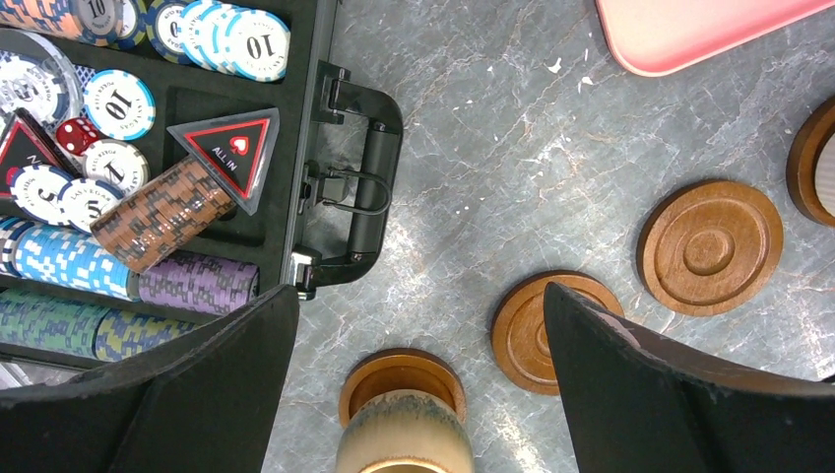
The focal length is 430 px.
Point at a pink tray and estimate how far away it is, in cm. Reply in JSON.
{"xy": [665, 33], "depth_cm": 29.3}
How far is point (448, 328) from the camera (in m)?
0.354
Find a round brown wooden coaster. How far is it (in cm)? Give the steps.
Position in the image: (711, 236)
Opposite edges: (638, 248), (781, 248)
Size in pixels = 781 − 638 = 143 px
True size ≈ 11.2 cm
Depth = focal length × true size ÷ size in pixels = 430 × 11.2 ÷ 143 = 33.7 cm
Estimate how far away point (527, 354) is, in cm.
35.1
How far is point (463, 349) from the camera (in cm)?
35.9
